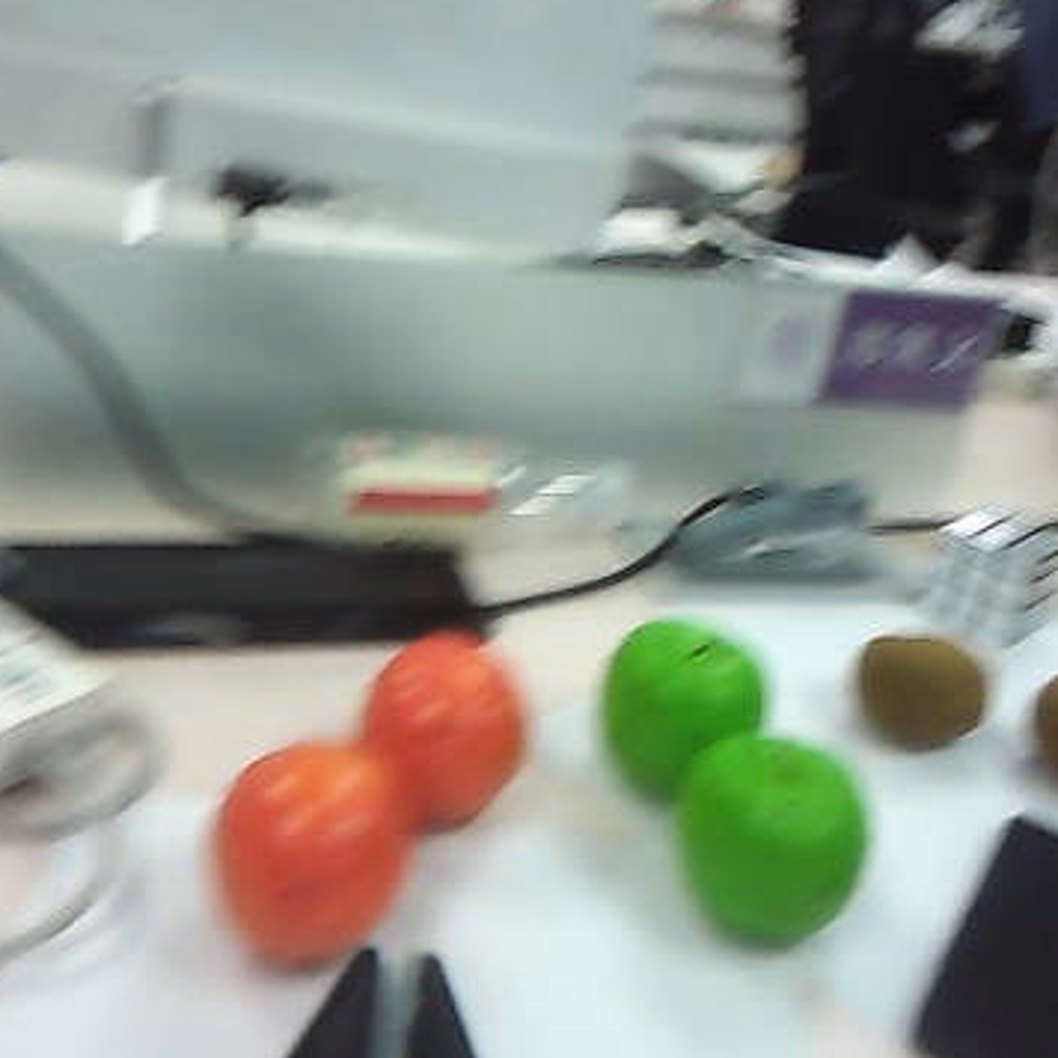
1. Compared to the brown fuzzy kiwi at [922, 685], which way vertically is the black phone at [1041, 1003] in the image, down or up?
down
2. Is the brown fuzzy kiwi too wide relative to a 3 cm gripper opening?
Yes.
